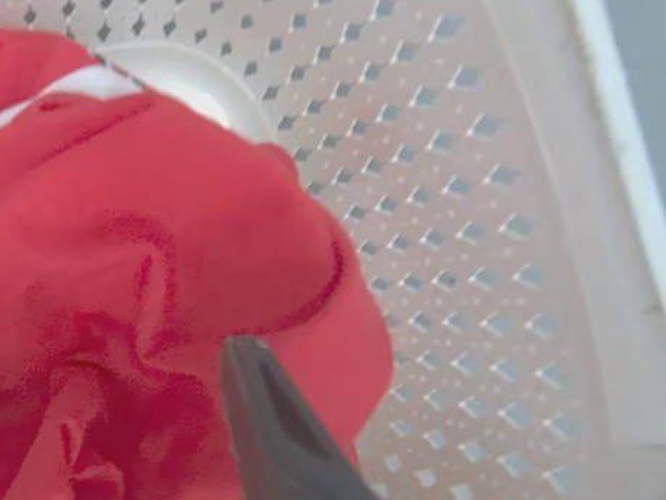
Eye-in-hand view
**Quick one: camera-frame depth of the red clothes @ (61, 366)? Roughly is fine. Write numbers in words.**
thirteen centimetres

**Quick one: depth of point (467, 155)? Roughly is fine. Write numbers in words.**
twenty-three centimetres

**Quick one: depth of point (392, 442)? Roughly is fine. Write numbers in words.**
twenty-six centimetres

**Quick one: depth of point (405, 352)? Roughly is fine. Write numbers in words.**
twenty-six centimetres

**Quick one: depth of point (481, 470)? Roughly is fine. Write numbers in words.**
twenty-three centimetres

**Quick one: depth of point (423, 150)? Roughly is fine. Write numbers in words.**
twenty-four centimetres

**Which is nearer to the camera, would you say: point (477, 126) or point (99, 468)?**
point (99, 468)

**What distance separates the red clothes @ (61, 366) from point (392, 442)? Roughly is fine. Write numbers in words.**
fifteen centimetres

